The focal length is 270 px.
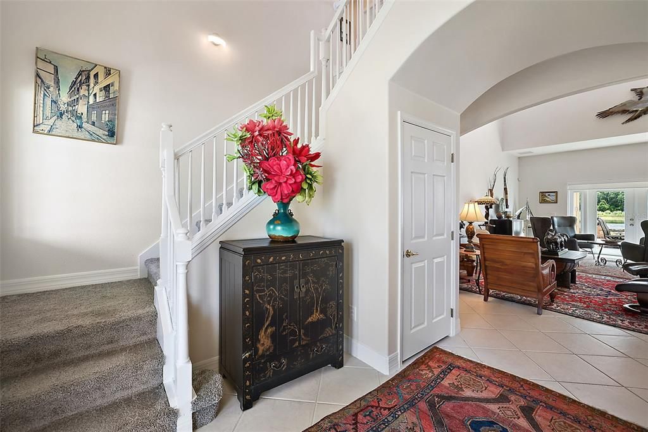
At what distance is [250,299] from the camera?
1.76 m

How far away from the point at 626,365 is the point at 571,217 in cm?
615

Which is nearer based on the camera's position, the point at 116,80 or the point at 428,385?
the point at 428,385

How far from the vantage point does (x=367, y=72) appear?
7.54 ft

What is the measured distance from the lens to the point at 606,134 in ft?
20.2

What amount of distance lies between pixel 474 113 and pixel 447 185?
54.2 inches

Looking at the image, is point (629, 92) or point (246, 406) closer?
point (246, 406)

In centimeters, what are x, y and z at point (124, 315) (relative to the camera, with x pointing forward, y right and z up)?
(177, -129, -64)

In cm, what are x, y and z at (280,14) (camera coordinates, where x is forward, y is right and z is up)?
(363, -59, 269)

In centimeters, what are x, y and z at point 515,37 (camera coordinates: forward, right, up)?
(196, 138, 128)

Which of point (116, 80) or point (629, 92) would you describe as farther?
point (629, 92)

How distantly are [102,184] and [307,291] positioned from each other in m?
2.16

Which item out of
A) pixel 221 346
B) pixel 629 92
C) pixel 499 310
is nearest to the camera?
pixel 221 346

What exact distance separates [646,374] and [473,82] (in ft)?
8.85

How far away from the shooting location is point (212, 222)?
83.4 inches

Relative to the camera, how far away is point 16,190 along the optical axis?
2.17 m

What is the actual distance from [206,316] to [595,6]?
3371mm

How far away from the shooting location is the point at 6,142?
2123 mm

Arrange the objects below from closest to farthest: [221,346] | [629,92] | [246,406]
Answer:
[246,406] → [221,346] → [629,92]

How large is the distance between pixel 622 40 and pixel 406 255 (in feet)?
7.35

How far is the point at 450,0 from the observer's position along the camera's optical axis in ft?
5.67

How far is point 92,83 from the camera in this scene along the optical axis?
242cm

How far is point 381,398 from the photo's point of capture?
1.84 metres
